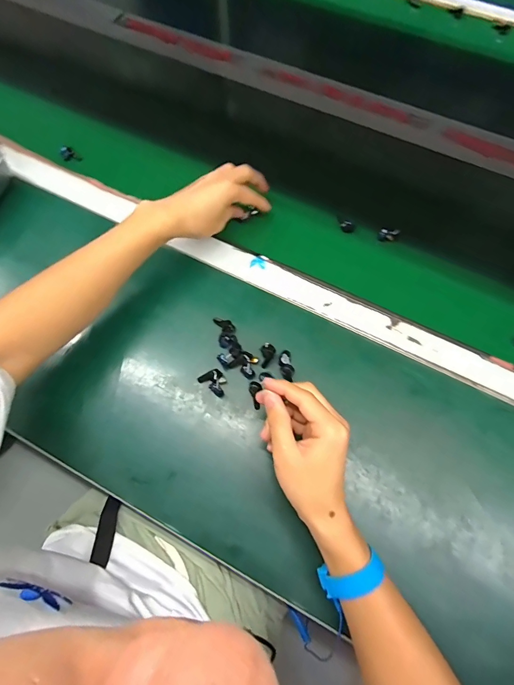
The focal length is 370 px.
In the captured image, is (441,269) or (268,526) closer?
(268,526)

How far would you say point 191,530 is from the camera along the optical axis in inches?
15.19

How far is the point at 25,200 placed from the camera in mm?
547

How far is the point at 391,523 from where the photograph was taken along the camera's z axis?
0.383m

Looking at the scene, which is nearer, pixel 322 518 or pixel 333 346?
pixel 322 518

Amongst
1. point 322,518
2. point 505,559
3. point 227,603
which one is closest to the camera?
point 322,518

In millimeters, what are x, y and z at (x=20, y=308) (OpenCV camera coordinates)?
(-232, -33, 359)

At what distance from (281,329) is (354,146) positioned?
1.712ft

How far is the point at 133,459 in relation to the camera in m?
0.412

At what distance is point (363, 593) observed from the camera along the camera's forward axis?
1.009 feet

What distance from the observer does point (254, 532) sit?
14.98 inches

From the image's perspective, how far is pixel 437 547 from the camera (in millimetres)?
377

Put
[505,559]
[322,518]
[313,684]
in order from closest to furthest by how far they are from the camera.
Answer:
[322,518], [505,559], [313,684]

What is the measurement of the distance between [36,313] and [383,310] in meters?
0.402

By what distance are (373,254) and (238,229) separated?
0.305 meters

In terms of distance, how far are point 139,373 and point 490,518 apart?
1.376ft

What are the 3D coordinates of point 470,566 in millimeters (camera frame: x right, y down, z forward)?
(217, 227, 371)

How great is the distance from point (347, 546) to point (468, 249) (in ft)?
2.105

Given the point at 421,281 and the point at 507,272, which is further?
the point at 421,281

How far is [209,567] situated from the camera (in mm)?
520

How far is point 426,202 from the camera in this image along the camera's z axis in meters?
0.752

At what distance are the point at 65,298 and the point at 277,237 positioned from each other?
54.7cm

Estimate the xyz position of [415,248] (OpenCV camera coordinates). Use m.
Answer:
(0.339, -0.201, 0.782)
